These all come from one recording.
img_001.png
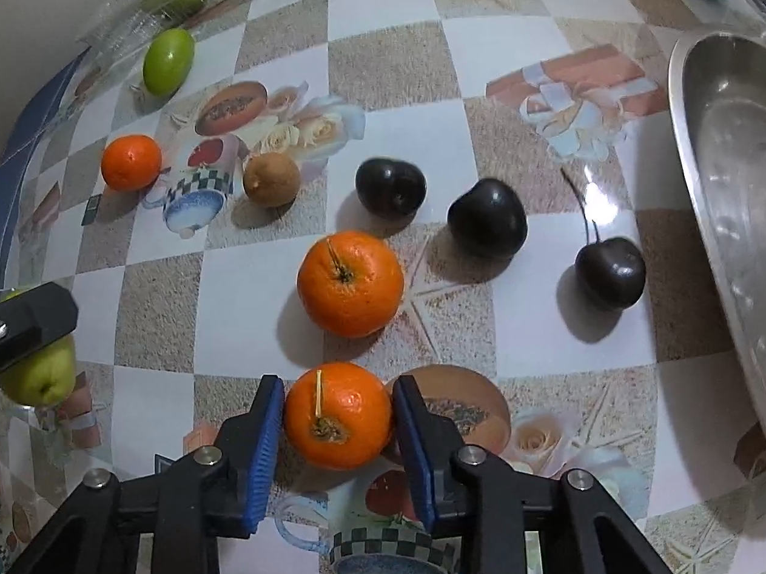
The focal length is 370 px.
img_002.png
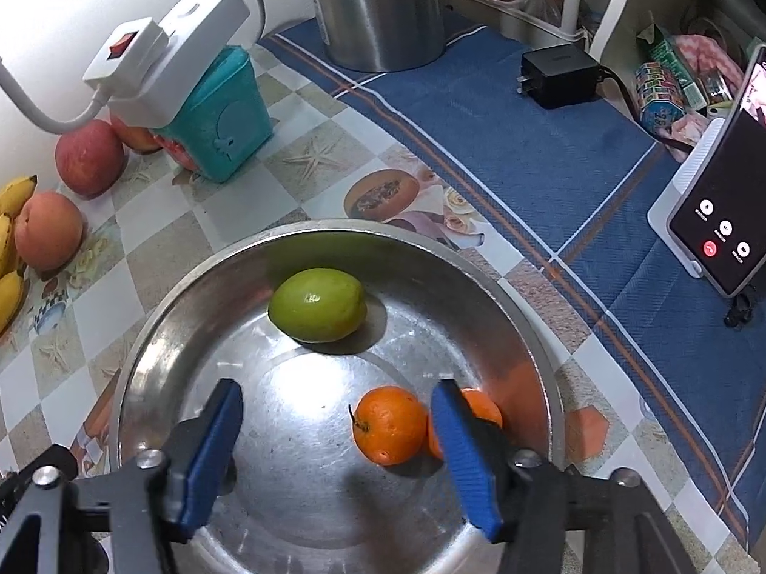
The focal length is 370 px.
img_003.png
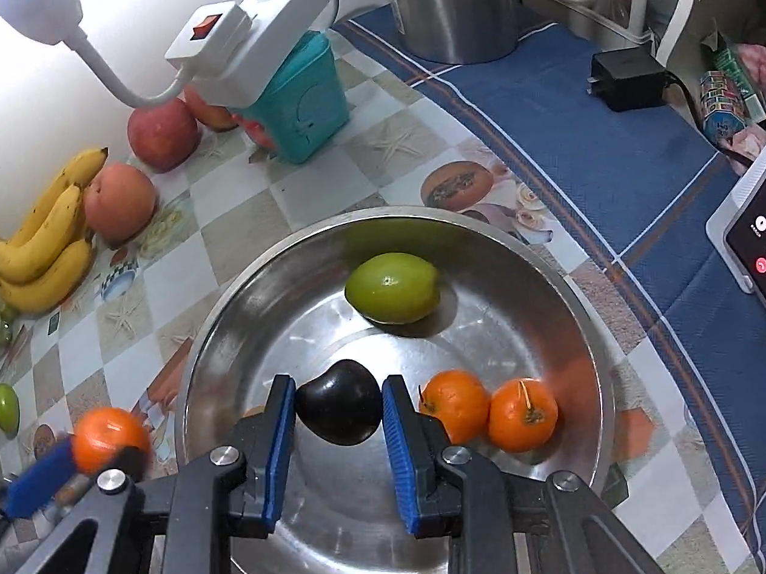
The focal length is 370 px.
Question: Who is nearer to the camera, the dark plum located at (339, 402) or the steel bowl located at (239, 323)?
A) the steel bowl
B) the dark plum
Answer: B

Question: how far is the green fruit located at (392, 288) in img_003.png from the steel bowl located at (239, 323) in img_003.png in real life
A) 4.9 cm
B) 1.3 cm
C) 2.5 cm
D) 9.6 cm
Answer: D

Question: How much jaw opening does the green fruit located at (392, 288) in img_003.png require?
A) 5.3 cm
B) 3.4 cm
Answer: A

